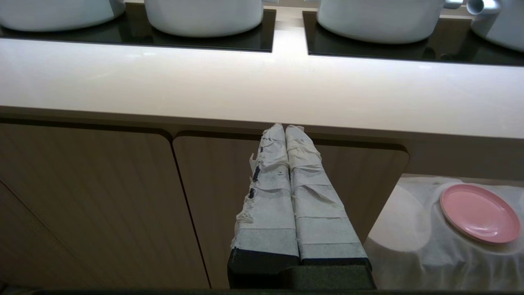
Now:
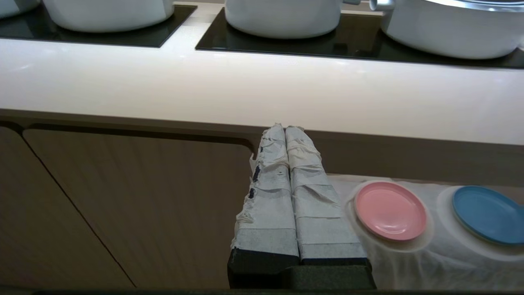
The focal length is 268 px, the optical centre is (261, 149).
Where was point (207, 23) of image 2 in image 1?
[300, 28]
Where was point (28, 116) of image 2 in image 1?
[181, 124]
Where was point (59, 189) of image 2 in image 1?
[181, 198]
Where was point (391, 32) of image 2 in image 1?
[492, 35]
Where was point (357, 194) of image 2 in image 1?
[442, 196]
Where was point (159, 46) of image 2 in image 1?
[270, 51]
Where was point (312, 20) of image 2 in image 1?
[420, 24]
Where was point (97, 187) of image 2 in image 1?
[224, 195]
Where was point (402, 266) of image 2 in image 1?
[499, 269]
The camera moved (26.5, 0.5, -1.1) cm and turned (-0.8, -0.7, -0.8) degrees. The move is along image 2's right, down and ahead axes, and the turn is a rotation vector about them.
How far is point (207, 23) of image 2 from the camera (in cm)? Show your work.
Same point in image 1: (300, 28)
Lens distortion: small
Corrected for the turn = (300, 28) rotated by (0.8, 0.7, 0.8) degrees = (305, 24)
Shift in x = 305 - 207 = 98 px
Pixels from centre = 305 - 261 = 44 px
Depth = (focal length * move right - pixels from centre * move ahead) / shift = (268 * 26.5 - 44 * (-1.1)) / 98 = (7102 - (-48.4)) / 98 = 7150.4 / 98 = 73.0 cm
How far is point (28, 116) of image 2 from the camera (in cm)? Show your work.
Same point in image 1: (181, 124)
Lens distortion: small
Corrected for the turn = (181, 124) rotated by (0.8, 0.7, 0.8) degrees = (185, 119)
Shift in x = 185 - 28 = 157 px
Pixels from centre = 185 - 261 = -76 px
Depth = (focal length * move right - pixels from centre * move ahead) / shift = (268 * 26.5 - (-76) * (-1.1)) / 157 = (7102 - 83.6) / 157 = 7018.4 / 157 = 44.7 cm
